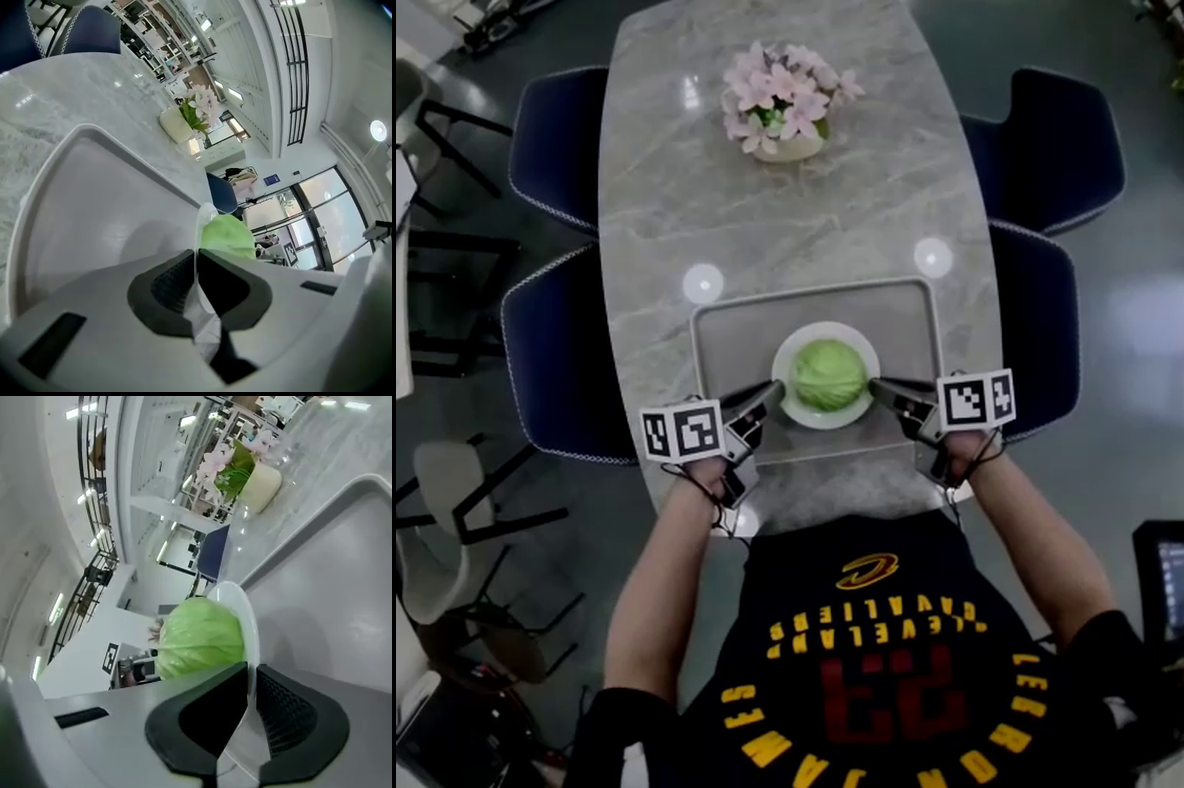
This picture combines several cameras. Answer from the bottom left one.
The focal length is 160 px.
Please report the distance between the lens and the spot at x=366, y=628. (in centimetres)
6.6 centimetres
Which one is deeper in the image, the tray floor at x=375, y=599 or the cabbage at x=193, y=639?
The cabbage
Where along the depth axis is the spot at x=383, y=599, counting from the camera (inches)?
2.2 inches
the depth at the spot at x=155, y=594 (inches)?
206.9 inches
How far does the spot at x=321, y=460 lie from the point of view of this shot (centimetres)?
16.2 centimetres
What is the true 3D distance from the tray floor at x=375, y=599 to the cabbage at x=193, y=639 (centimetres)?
14.3 centimetres
